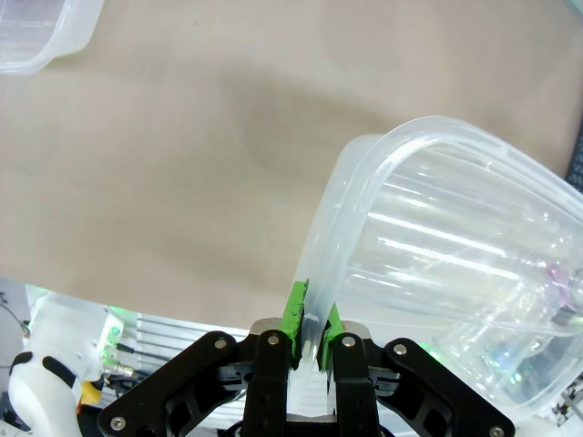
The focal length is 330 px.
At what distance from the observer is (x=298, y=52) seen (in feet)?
0.951

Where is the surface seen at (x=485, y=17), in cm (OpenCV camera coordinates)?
(23.4, -24.8, 29.3)

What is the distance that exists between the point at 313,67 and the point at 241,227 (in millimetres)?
182

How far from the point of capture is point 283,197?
0.349 metres

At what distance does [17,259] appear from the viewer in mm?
321

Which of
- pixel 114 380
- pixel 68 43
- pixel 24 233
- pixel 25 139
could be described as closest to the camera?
pixel 68 43

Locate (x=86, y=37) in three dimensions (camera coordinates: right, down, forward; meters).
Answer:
(-0.202, -0.183, 0.244)

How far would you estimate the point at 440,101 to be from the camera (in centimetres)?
33.0

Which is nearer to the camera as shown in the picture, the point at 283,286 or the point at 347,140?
the point at 347,140

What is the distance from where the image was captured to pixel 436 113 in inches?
13.20

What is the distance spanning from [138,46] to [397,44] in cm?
26.0

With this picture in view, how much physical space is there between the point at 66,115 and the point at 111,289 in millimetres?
211

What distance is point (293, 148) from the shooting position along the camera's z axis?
1.080 ft

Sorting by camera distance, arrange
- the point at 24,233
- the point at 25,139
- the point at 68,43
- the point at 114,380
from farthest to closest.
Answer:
the point at 114,380
the point at 24,233
the point at 25,139
the point at 68,43

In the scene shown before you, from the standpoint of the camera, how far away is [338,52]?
0.967ft

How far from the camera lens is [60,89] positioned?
260 mm

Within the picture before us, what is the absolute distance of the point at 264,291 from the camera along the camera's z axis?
39.4 centimetres

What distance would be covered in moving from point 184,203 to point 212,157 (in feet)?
0.189

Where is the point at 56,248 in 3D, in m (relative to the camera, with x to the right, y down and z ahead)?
(-0.283, 0.030, 0.326)

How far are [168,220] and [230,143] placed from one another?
0.349ft

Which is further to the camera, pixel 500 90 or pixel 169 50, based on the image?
pixel 500 90

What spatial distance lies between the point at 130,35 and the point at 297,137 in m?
0.199

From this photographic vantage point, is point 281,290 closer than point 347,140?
No
